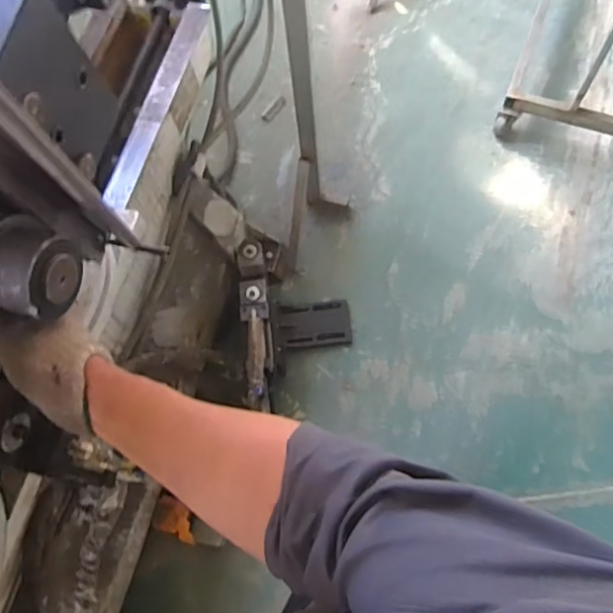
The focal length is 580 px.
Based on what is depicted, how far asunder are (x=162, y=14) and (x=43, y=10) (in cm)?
104.0

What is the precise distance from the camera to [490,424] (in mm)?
1485

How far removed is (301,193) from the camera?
1.628m

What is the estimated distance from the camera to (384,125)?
186.3cm

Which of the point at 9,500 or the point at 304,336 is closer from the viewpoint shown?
the point at 9,500

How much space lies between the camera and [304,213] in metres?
1.659

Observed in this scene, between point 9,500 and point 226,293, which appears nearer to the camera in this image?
point 9,500

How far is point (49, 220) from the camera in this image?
494 millimetres

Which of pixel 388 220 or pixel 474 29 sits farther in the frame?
pixel 474 29

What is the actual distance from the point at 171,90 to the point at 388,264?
767 millimetres

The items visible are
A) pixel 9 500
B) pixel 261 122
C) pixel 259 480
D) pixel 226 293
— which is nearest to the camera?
pixel 259 480

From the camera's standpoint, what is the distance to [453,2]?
6.803ft

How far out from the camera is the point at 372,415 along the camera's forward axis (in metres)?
1.541

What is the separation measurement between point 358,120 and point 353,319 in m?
0.715

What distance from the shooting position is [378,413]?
5.052 feet

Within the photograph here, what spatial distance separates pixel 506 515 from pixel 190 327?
1.182m

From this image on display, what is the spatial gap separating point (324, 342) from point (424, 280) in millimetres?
342

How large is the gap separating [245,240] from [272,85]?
64.8cm

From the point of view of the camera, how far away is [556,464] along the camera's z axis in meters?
1.432

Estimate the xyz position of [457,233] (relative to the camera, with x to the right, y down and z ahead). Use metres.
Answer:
(0.446, -0.214, 1.702)

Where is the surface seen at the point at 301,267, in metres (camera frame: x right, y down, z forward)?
(-0.015, -0.113, 1.690)

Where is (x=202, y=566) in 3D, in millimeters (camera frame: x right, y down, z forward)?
(-264, 659, 1445)

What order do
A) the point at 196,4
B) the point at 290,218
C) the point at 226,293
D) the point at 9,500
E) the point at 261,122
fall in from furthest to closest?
the point at 261,122, the point at 290,218, the point at 226,293, the point at 196,4, the point at 9,500
